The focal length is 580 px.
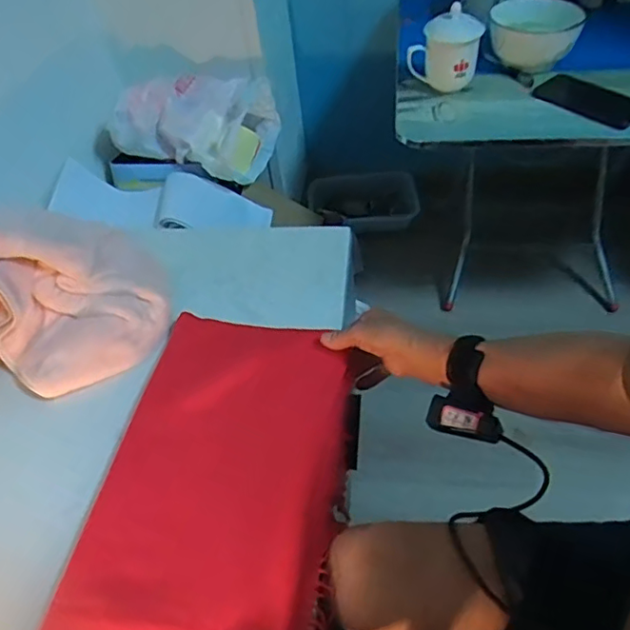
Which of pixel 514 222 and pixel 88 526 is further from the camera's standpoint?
pixel 514 222

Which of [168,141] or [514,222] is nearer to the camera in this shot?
[168,141]

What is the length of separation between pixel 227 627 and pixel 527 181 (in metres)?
1.128

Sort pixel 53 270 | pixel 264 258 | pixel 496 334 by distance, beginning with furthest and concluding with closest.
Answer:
pixel 496 334
pixel 264 258
pixel 53 270

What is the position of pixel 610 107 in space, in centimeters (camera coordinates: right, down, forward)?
(46.2, -32.5, 89.1)

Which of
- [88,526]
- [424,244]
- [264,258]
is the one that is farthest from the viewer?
[424,244]

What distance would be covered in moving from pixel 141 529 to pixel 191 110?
0.726 meters

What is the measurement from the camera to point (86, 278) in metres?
0.744

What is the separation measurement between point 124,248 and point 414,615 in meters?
0.587

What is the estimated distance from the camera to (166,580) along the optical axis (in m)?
0.524

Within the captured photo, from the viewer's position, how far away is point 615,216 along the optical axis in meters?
1.209

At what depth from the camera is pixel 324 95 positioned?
1.513m

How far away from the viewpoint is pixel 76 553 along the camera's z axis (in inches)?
21.03

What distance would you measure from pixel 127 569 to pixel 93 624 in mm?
49

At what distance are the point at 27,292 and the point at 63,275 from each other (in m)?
0.050

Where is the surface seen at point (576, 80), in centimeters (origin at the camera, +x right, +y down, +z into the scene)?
(43.8, -39.3, 95.7)

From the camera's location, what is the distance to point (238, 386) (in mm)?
660

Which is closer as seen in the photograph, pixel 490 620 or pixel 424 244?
pixel 490 620

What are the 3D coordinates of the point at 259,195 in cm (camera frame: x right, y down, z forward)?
(-10.5, -22.7, 109.6)

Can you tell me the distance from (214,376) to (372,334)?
18.8 cm

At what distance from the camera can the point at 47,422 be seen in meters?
0.669

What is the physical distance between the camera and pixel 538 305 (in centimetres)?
129.1

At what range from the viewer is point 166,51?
3.578ft
